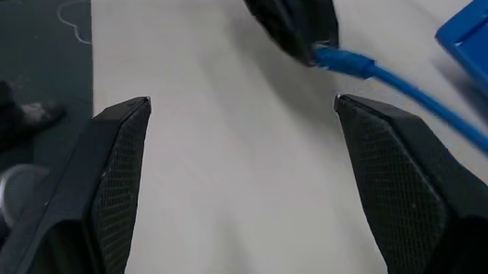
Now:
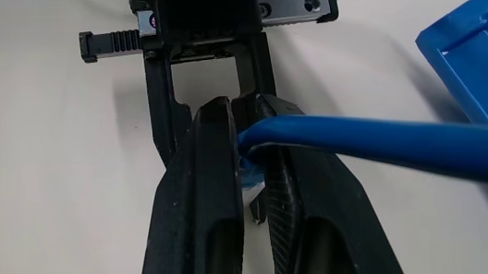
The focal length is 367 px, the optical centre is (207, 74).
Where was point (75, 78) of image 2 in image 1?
[167, 97]
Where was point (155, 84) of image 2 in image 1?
moved
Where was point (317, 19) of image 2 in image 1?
moved
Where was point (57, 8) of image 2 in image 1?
[140, 44]
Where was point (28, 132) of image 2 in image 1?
hidden
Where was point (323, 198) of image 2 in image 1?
on the gripper
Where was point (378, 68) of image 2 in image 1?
[407, 63]
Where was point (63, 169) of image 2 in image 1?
[174, 163]
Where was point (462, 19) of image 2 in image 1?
[469, 17]
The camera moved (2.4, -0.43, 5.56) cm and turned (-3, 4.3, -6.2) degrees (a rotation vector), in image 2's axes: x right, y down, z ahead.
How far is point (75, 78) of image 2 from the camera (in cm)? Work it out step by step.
Match in image 1: (167, 97)
Lens distortion: small
Without the rotation = (167, 97) rotated by (3, -4.3, 6.2) degrees = (138, 72)
Shift in x = 138 - 75 = 63 px
Pixels from centre = 138 - 207 = -69 px
Depth = (focal length * move right - pixels from centre * move ahead) / shift = (367 * 2.4 - (-69) * 5.56) / 63 = (880.8 - (-383.64)) / 63 = 1264.44 / 63 = 20.1 cm
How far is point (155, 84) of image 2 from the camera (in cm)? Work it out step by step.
Match in image 1: it moved, so can't triangulate
Estimated depth: about 13.7 cm
